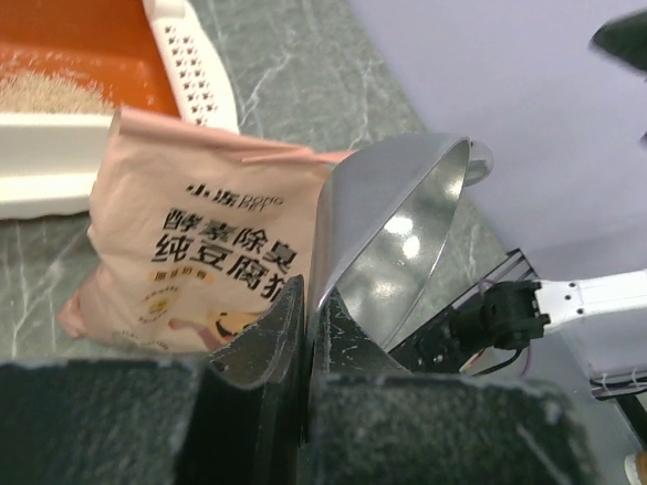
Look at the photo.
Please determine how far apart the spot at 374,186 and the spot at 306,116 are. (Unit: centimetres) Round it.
approximately 61 cm

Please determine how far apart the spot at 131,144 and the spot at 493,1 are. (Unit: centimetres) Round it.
approximately 77 cm

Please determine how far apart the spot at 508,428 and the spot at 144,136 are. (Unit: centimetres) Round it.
approximately 24 cm

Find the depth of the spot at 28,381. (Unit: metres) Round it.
approximately 0.03 m

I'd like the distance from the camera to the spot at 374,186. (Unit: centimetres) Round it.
approximately 14 cm

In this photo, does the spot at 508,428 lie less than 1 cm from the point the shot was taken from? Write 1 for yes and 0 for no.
0

